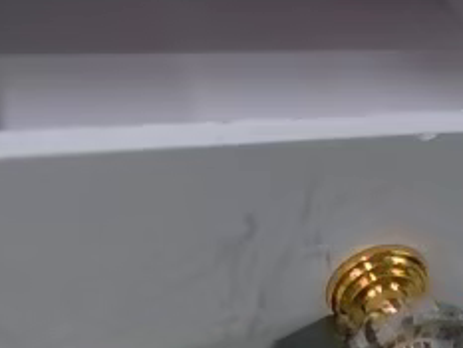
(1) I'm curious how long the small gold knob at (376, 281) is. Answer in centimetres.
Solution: Best guess, 1.3 cm.
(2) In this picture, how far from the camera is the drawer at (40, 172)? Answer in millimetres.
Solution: Its depth is about 78 mm.
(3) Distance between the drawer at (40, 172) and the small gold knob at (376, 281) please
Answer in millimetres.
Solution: The distance is about 41 mm.
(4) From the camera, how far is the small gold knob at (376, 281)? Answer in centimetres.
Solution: The camera is 9.7 cm from the small gold knob at (376, 281).
